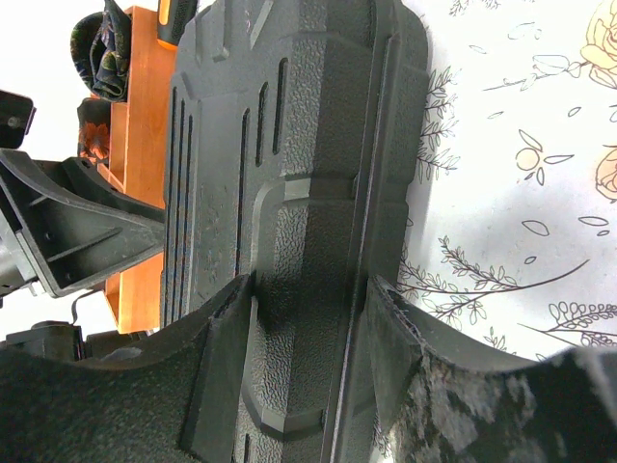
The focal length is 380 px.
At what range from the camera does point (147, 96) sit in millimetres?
371

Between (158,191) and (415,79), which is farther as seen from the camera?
(158,191)

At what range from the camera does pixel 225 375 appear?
0.310 ft

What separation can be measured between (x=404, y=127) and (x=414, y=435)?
0.11m

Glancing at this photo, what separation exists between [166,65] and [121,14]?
0.05m

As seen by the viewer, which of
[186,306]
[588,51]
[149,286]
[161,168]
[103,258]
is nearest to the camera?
[588,51]

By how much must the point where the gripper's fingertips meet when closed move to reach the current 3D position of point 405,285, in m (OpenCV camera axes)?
(0.043, 0.004, 0.020)

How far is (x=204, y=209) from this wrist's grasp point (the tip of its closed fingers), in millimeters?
72

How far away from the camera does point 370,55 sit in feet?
0.40

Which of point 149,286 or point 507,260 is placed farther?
point 149,286

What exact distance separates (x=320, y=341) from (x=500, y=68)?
0.380ft

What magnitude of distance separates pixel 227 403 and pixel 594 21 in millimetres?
151

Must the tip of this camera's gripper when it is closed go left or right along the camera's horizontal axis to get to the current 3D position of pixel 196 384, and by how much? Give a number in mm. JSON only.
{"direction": "left", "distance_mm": 22}

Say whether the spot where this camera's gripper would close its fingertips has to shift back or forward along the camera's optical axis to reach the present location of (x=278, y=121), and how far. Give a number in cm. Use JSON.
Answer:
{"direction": "back", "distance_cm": 2.1}

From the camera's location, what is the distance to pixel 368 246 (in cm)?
13.7

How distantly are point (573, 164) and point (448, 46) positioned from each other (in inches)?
2.64

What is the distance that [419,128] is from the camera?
154 mm

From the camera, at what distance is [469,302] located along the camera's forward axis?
145mm

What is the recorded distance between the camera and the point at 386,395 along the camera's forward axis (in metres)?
0.10

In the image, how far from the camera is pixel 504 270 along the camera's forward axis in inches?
5.27

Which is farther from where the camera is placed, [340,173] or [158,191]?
[158,191]

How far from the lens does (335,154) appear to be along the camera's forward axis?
12.3cm

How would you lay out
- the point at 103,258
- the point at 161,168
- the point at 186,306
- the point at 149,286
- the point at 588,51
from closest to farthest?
1. the point at 588,51
2. the point at 186,306
3. the point at 103,258
4. the point at 161,168
5. the point at 149,286

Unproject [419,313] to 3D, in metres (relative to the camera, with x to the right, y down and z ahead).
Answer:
(0.029, 0.021, 0.101)

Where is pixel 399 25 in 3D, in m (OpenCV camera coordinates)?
(0.030, -0.071, 0.126)

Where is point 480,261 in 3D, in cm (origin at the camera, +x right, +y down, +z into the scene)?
(6.3, 1.0, 14.1)

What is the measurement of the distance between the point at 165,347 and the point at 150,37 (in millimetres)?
370
